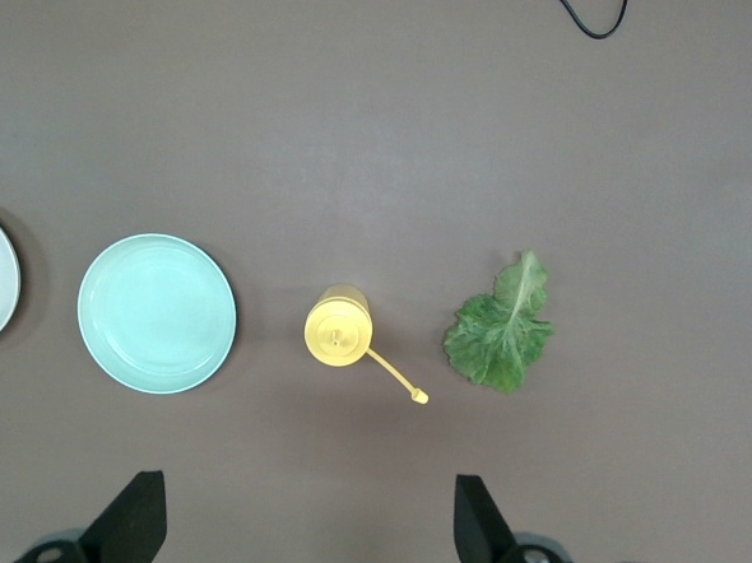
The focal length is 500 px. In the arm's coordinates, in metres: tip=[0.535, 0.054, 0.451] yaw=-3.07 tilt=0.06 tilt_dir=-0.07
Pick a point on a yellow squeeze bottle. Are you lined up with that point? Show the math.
Yellow squeeze bottle: at (338, 325)
Spot straight below the gripper: (350, 340)
Error right in the image ≈ -0.011 m
Error up in the image ≈ 0.013 m
Image right, in the arm's axes = (cos(yaw), sin(yaw)) = (cos(-3.07), sin(-3.07)) = (-0.997, -0.072)
Image up, in the arm's axes = (-sin(yaw), cos(yaw)) = (0.072, -0.997)
Move = error right × image right + error up × image up = -0.011 × (-0.997, -0.072) + 0.013 × (0.072, -0.997) = (0.012, -0.012) m
New position = tip + move = (0.535, 0.054) + (0.012, -0.012) = (0.547, 0.042) m
Length of the move = √(0.012² + (-0.012)²) = 0.017 m
Lined up (within 0.02 m)? 0.017 < 0.02, so yes
